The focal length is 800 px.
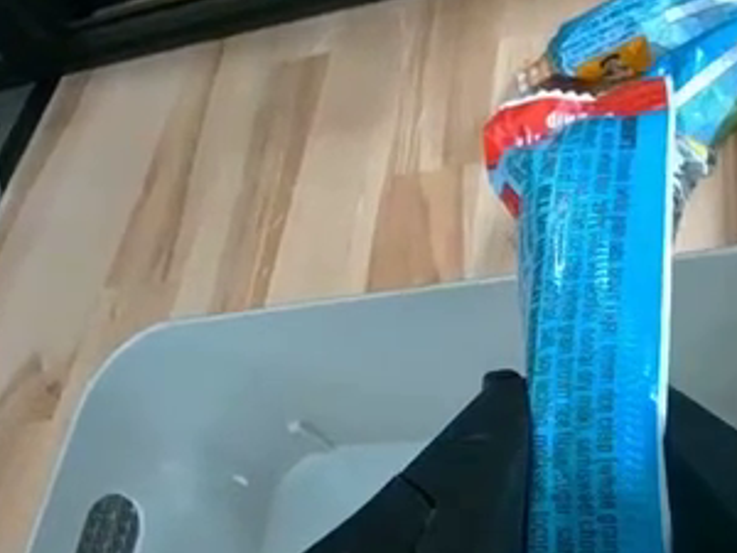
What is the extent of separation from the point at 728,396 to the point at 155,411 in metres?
0.156

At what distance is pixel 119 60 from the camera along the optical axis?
0.480 meters

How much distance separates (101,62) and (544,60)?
0.284 m

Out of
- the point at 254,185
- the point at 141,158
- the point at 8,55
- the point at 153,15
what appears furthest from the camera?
the point at 8,55

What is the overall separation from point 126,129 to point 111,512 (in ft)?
0.860

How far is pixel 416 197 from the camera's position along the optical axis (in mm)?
320

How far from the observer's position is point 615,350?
0.086 m

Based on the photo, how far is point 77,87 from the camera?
48.7cm

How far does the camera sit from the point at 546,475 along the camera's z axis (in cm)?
8.5

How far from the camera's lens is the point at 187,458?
0.244m

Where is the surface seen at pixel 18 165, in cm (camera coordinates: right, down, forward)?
(-18.4, -5.9, 46.9)

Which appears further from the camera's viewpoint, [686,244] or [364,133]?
[364,133]

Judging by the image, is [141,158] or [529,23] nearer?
[529,23]

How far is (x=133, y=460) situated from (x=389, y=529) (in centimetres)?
17.9

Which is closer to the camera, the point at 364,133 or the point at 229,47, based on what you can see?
the point at 364,133

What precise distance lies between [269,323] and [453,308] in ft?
0.162

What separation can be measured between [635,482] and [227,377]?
16.7 cm

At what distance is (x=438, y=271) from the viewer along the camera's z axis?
0.295 meters

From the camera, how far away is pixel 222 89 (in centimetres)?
42.0

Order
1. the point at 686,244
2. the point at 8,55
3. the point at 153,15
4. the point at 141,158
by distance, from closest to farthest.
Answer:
1. the point at 686,244
2. the point at 141,158
3. the point at 153,15
4. the point at 8,55

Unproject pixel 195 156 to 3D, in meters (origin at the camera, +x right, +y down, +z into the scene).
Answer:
(-0.080, -0.057, 0.402)

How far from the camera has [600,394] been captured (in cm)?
8.5

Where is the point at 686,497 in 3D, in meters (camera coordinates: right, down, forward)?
(0.031, 0.022, 0.075)
